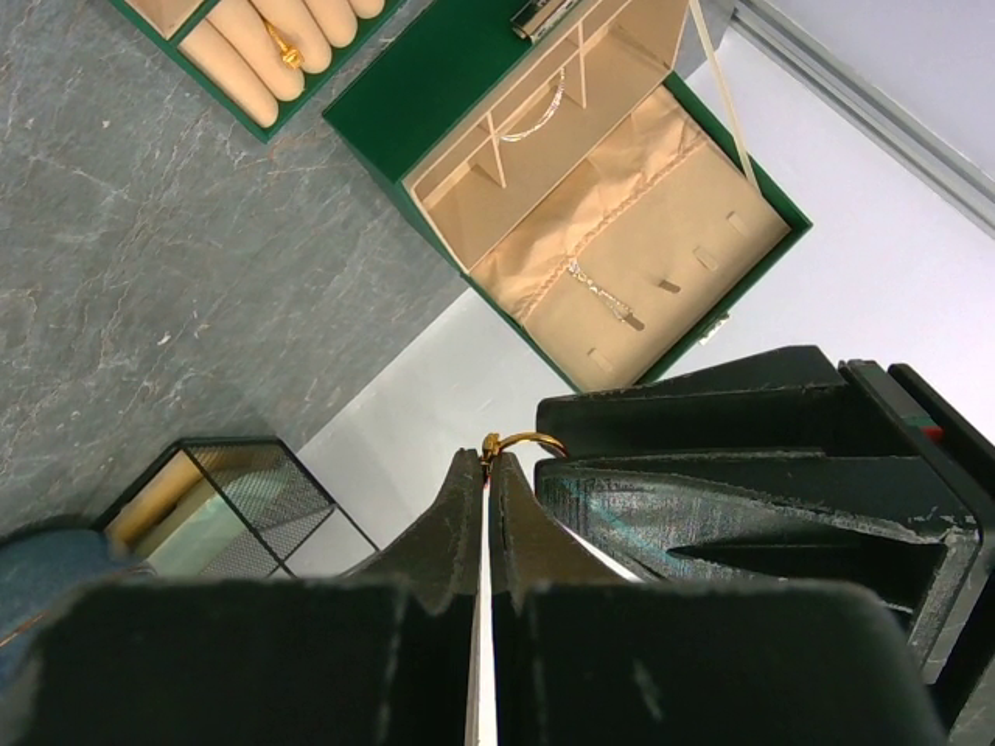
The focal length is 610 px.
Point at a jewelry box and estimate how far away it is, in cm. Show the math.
Pixel: (557, 162)
Endpoints: (462, 273), (672, 67)
Apparent span = √((672 − 462)² + (273 − 67)²) = 294 px
Physical span ≈ 22.5 cm
Depth = focal length × physical span / apparent span = 610 × 22.5 / 294 = 46.7 cm
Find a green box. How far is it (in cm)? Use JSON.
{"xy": [432, 78], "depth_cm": 30.8}
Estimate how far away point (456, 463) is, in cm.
12.9
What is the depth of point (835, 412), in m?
0.154
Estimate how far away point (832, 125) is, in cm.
72.2
